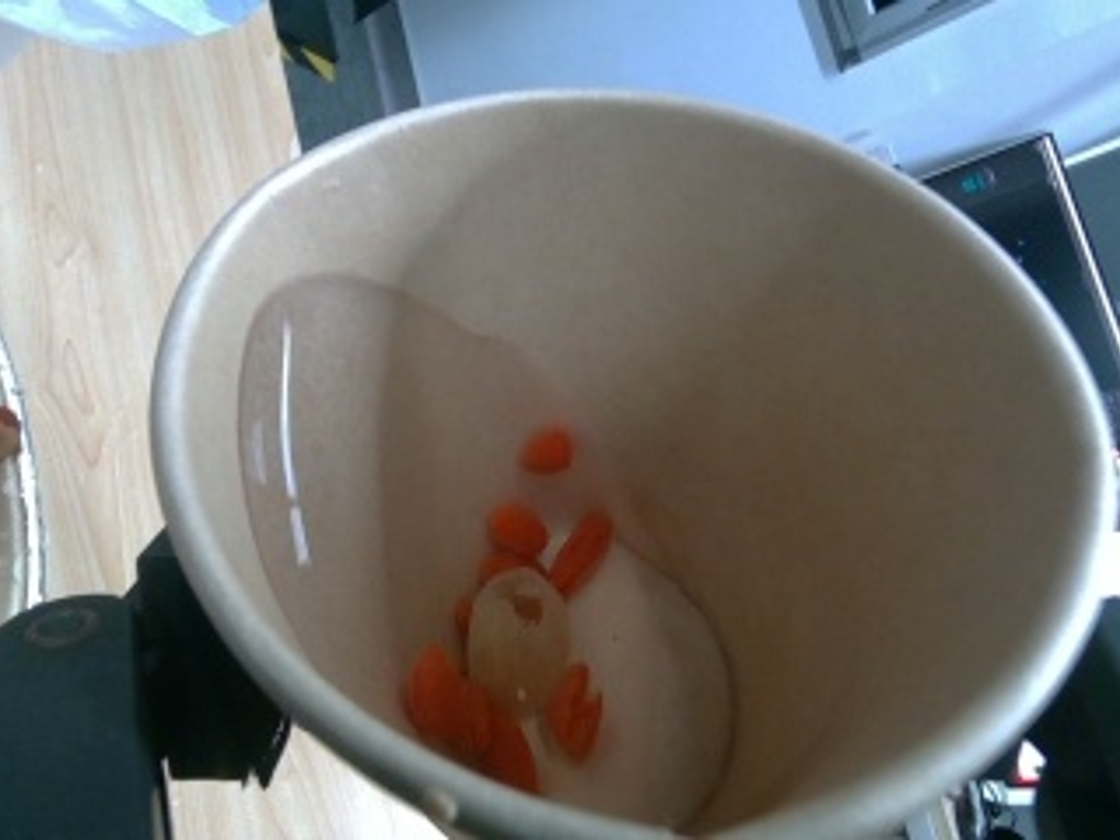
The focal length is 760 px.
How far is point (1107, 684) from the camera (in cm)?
5.9
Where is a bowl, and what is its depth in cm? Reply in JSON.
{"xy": [628, 267], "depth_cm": 11.8}
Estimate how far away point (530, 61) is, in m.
1.602
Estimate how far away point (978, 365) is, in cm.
8.1
